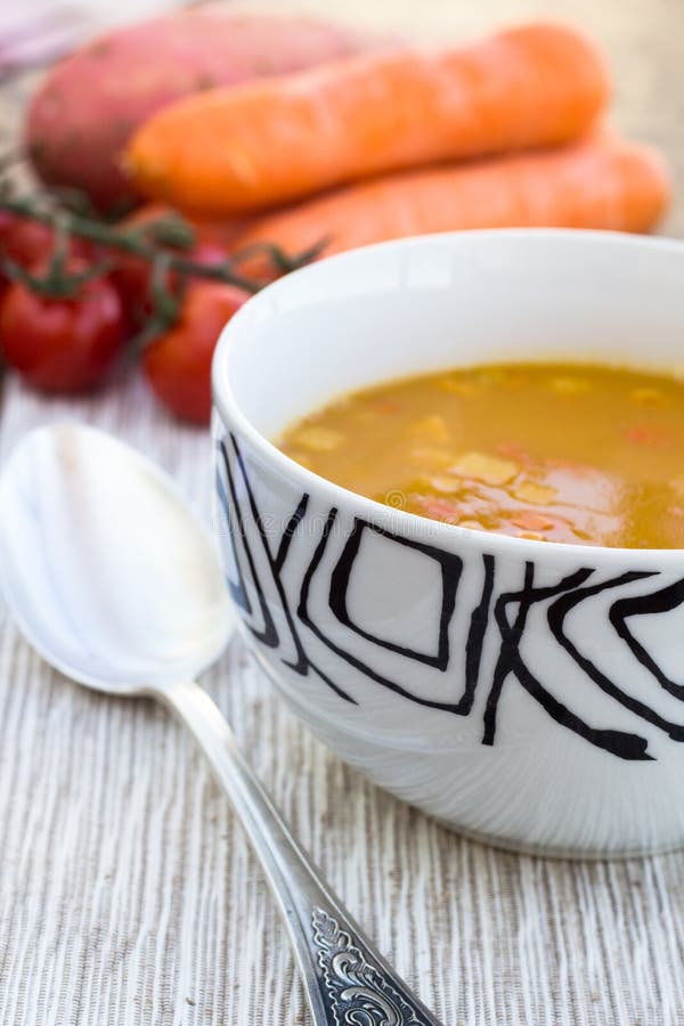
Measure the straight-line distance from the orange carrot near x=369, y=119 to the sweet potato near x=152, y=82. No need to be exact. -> ~8 cm.
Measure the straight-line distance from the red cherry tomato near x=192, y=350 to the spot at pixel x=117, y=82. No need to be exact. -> ~13 cm.
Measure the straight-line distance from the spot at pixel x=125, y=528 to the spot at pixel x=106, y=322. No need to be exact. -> ~9 cm.
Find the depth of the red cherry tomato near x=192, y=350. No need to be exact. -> ~49 cm.
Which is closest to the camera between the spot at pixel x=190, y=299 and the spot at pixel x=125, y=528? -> The spot at pixel x=125, y=528.
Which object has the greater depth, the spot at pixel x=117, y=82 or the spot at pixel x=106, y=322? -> The spot at pixel x=117, y=82.
